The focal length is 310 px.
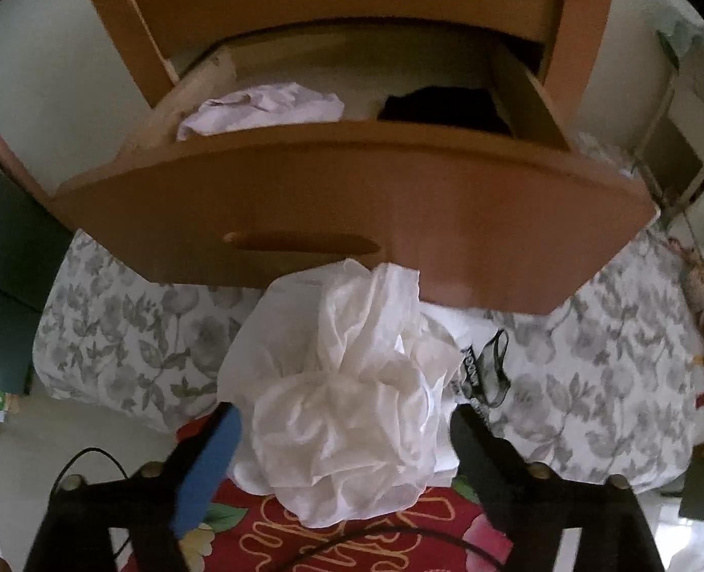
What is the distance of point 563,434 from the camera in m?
0.28

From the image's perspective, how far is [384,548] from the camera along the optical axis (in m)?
0.15

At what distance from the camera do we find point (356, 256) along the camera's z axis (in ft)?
0.63

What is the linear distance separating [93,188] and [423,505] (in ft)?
0.99

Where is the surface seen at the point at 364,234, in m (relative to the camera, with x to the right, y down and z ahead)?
(0.007, -0.029, 0.170)

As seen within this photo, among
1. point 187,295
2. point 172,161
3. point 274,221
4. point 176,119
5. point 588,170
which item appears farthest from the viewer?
point 187,295

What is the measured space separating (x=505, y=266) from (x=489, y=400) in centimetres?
20.4

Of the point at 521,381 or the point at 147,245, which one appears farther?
the point at 521,381

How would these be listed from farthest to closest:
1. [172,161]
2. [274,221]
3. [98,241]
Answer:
[98,241]
[274,221]
[172,161]

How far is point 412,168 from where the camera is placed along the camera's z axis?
123 mm

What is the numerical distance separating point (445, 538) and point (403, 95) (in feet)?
1.30

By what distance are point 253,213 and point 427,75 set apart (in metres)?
0.30

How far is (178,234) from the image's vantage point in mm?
189

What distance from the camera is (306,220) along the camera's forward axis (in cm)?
16.6

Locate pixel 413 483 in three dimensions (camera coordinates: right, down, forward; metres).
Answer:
(0.037, 0.113, 0.152)

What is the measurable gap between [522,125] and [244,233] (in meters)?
0.27

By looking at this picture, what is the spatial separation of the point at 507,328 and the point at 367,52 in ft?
1.27

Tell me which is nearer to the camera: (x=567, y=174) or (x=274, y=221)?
(x=567, y=174)

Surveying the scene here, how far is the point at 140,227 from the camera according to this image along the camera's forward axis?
7.18 inches

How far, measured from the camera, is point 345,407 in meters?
0.14

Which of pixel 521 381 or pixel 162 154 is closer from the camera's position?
pixel 162 154

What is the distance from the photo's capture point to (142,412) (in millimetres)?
331

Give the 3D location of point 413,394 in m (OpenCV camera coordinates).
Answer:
(0.032, 0.054, 0.149)
